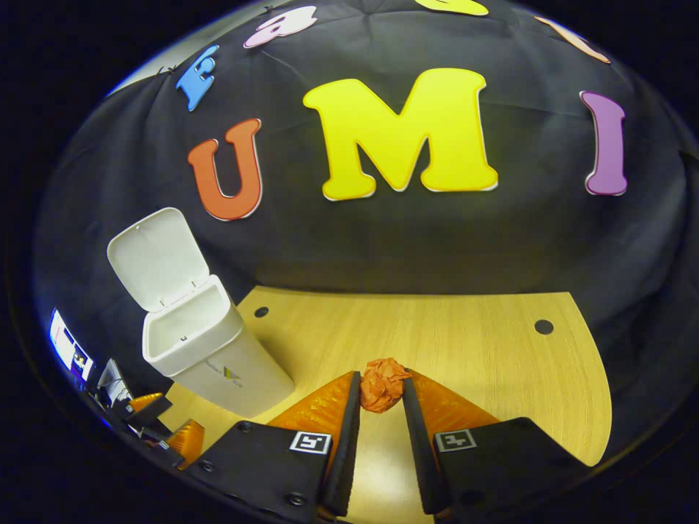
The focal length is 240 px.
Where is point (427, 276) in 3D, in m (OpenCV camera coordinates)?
(0.190, 0.040, 0.552)

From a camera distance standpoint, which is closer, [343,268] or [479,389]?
[479,389]

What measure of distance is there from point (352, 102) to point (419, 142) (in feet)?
0.53

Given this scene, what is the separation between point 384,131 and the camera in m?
0.37

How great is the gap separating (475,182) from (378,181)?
0.19m

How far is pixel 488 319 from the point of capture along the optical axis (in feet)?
1.63

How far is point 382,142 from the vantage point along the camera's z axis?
1.264 feet

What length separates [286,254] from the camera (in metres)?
0.63

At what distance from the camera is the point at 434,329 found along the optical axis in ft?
1.71

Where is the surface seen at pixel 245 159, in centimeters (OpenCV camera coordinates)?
(-28.1, -30.1, 51.0)

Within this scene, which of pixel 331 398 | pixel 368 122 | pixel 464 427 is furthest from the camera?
pixel 368 122

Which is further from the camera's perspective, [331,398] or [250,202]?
[250,202]

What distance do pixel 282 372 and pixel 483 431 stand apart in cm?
47.1

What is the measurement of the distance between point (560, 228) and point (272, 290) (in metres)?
0.89

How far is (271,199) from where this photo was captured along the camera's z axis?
539mm

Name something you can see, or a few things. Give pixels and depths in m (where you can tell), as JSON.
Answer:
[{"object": "lit screen", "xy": [69, 348]}, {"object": "light wood-grain worktop", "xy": [468, 349], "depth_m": 0.442}]

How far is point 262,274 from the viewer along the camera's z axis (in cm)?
72.5

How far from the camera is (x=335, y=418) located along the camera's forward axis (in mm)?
84
